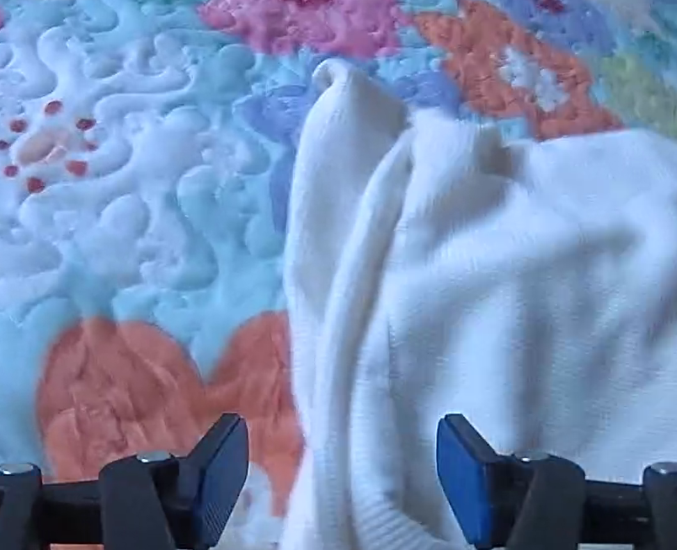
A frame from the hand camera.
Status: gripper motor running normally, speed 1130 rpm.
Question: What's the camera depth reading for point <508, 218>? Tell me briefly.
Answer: The distance from the camera to point <508, 218> is 10.0 inches.

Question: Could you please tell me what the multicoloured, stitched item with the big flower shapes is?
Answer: It is a quilt or quilted bedspread with a floral pattern.

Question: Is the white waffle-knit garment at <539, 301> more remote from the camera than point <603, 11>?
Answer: No

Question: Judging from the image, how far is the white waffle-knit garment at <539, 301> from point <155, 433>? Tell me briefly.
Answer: Point <155, 433> lies at a distance from the white waffle-knit garment at <539, 301> of about 5.8 inches.

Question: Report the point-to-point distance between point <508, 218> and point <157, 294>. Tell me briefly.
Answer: Straight-line distance, point <508, 218> to point <157, 294>: 5.7 inches.

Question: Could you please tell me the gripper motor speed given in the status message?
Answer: 1130 rpm

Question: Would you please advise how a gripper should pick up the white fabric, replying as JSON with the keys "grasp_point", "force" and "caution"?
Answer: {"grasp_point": "a raised fold of the white fabric", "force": "gentle but firm", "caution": "avoid pinching the quilt underneath"}

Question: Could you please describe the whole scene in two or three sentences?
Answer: A piece of white knitted fabric lies loosely folded on a colourful quilted cover with large floral designs in orange, pink, blue and white. The two dark jaws of a gripper reach in from the bottom edge of the photo.

